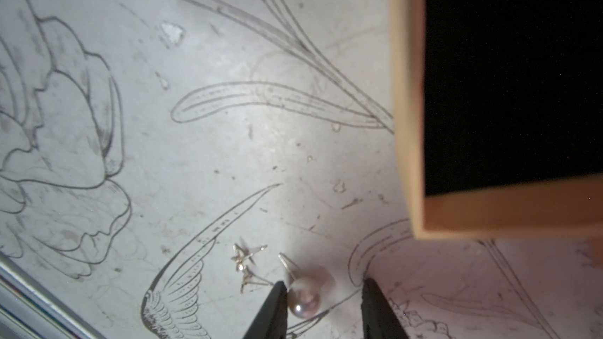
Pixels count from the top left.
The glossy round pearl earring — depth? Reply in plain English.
It's roughly 4 inches from the lens.

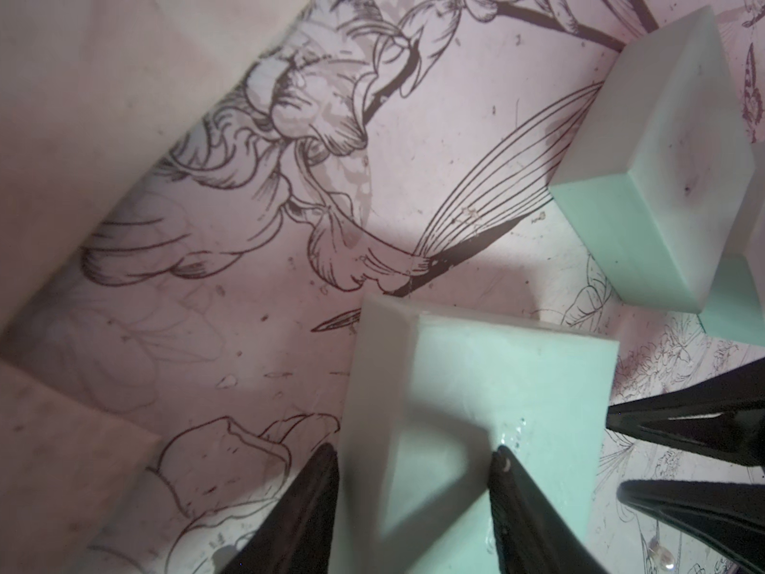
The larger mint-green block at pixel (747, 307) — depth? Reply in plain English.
It's roughly 8 inches from the lens.

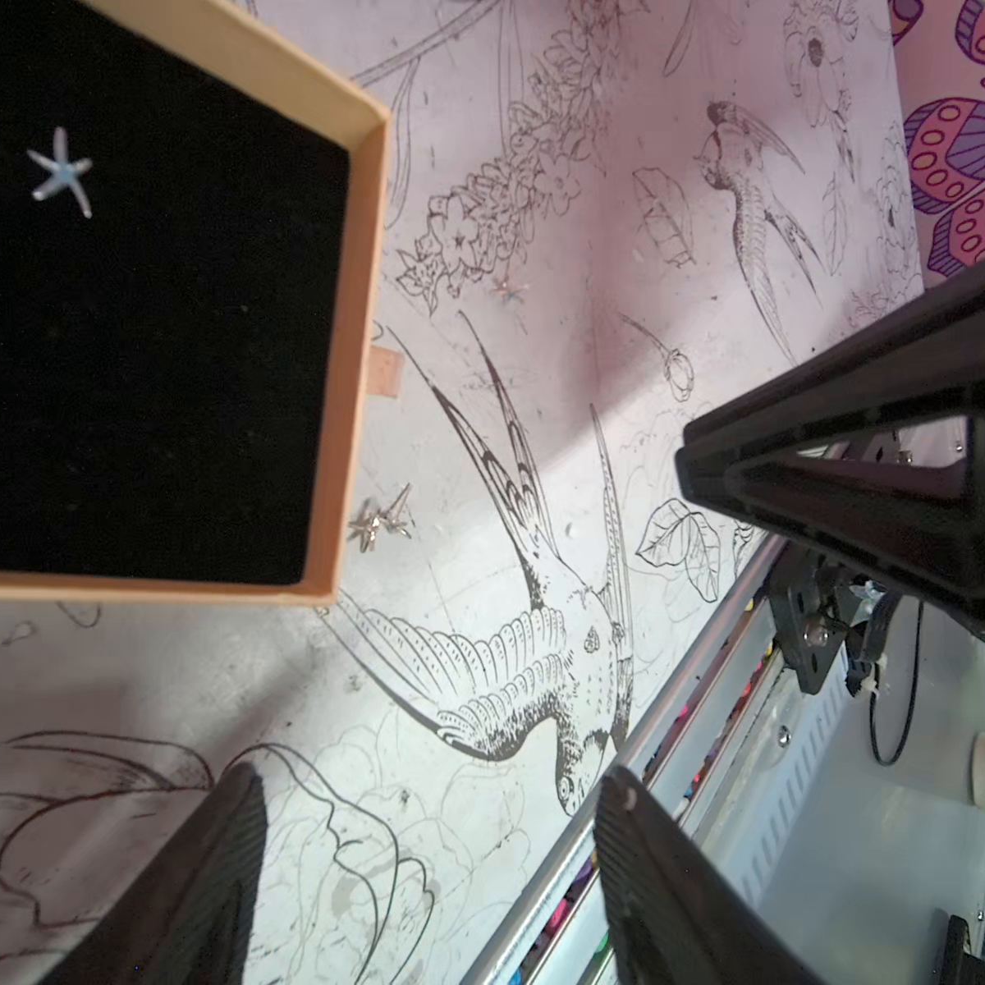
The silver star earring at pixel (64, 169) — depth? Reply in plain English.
It's roughly 3 inches from the lens.

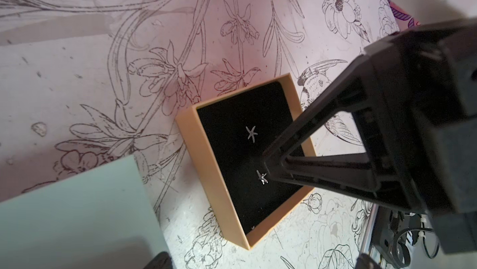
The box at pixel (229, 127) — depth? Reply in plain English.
It's roughly 6 inches from the lens.

